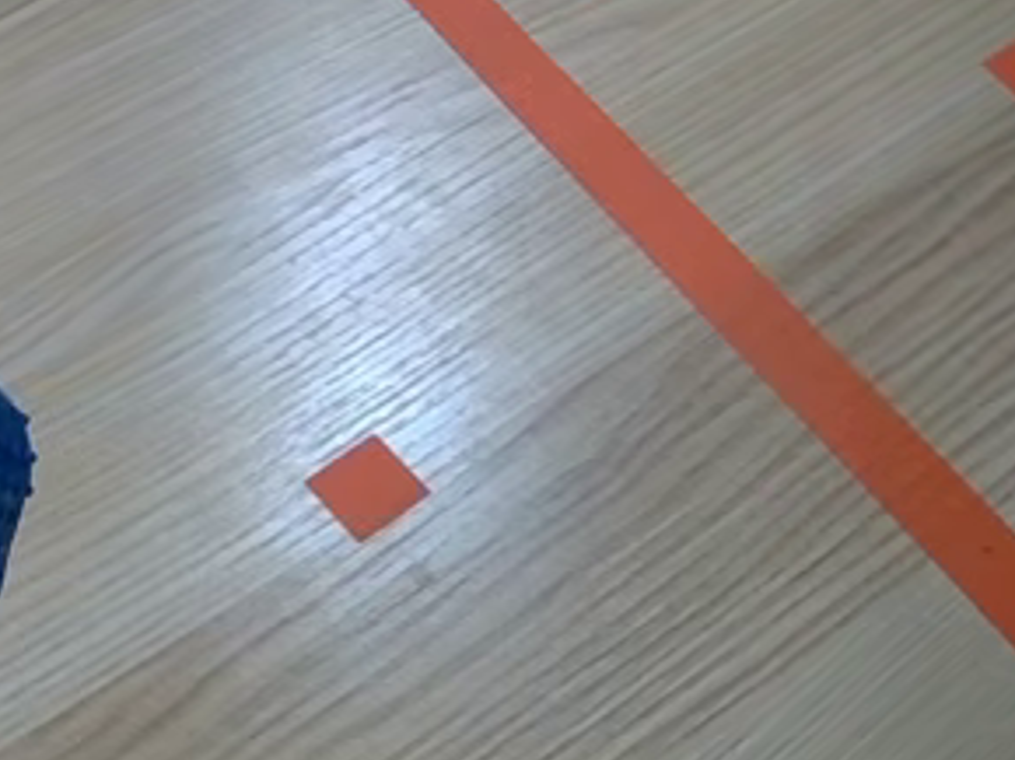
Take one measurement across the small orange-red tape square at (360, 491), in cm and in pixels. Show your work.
Physical span ~ 1.9 cm
Edges: (333, 513), (400, 462)
Span in the image = sqrt((400 - 333)**2 + (513 - 462)**2) = 84 px
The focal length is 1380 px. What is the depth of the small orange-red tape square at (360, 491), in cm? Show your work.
Distance from the camera = focal length * physical span / span in the image = 1380 * 1.9 / 84 = 31.2 cm
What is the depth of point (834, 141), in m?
0.35
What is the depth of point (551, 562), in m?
0.30
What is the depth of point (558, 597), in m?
0.30
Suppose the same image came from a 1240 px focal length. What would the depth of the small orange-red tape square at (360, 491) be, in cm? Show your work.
Distance from the camera = focal length * physical span / span in the image = 1240 * 1.9 / 84 = 28.0 cm
